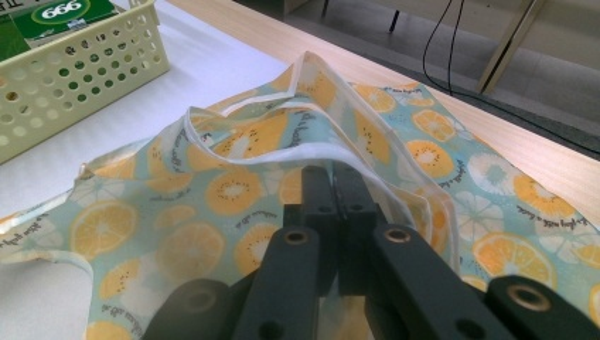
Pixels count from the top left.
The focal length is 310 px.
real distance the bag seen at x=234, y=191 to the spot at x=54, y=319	14.5 cm
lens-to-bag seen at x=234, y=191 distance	20.9 cm
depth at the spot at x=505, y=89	137.6 cm
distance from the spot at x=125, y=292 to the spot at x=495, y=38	147.8 cm
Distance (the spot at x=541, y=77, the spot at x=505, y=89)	21.8 cm
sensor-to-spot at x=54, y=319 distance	20.3 cm
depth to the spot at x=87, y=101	31.3 cm
